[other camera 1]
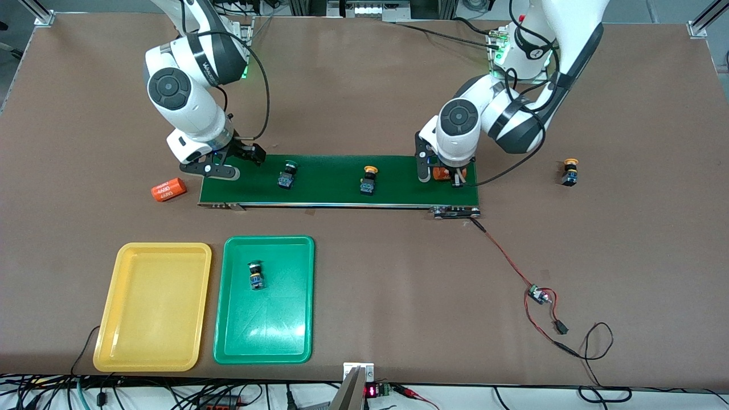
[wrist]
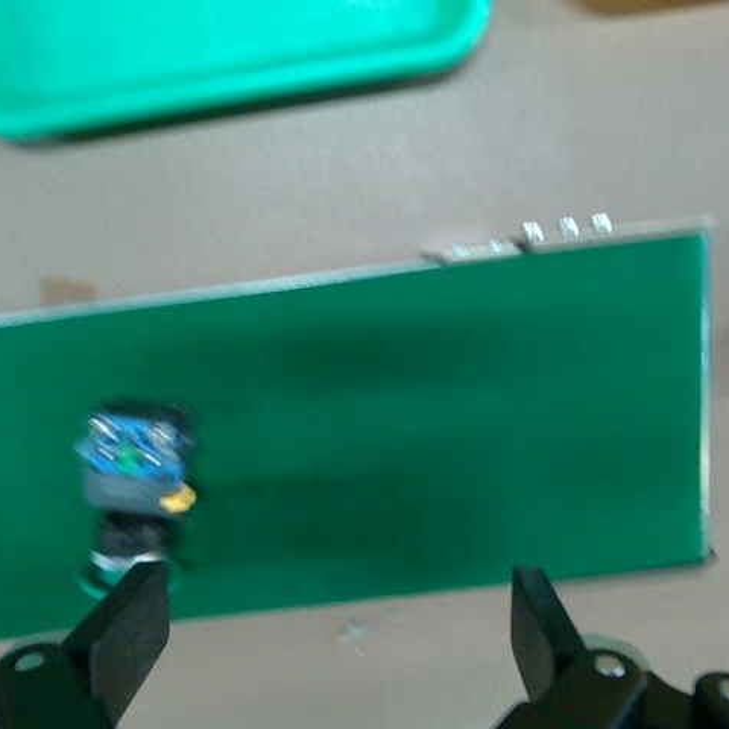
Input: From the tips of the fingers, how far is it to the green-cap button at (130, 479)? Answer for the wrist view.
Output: Approximately 0.129 m.
